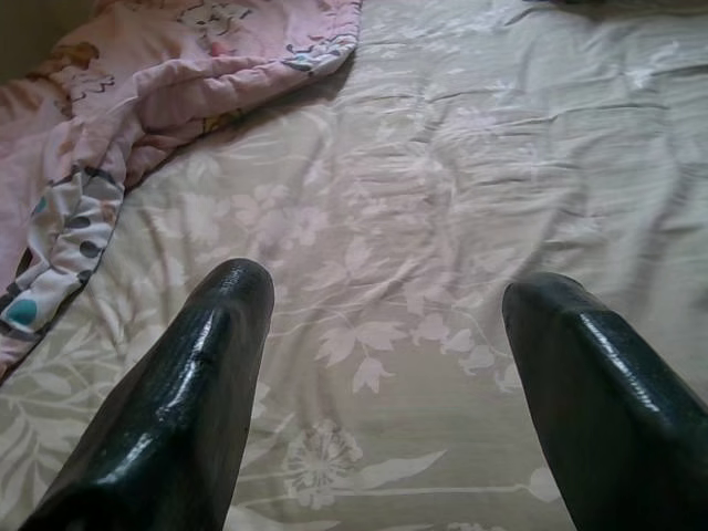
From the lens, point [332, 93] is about 70 cm away.
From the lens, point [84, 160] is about 50 cm away.
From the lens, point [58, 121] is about 68 cm away.
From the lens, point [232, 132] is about 65 cm away.
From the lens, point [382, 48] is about 80 cm away.
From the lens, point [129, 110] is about 55 cm away.
